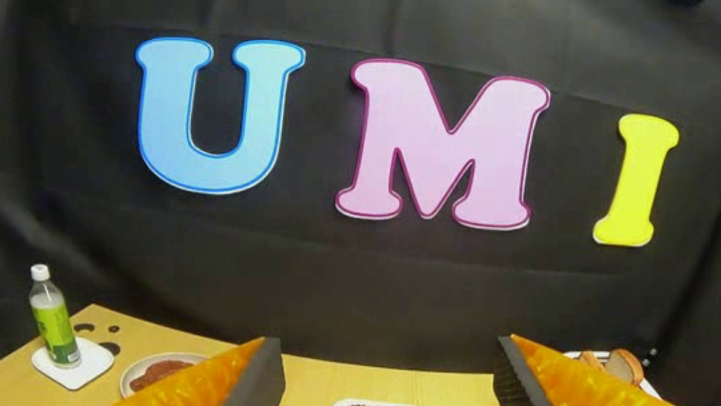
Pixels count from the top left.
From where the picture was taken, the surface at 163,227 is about 78 cm away.
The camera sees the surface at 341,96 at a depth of 69 cm.
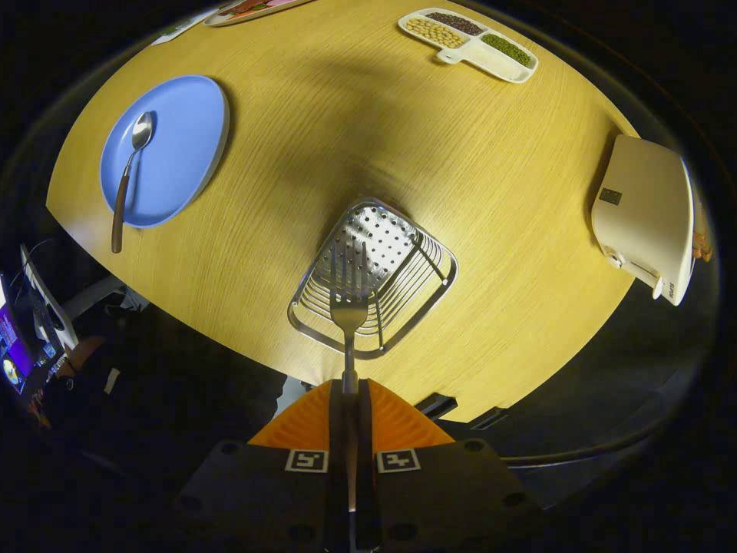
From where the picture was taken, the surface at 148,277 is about 24 cm away.
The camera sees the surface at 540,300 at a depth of 26 cm.
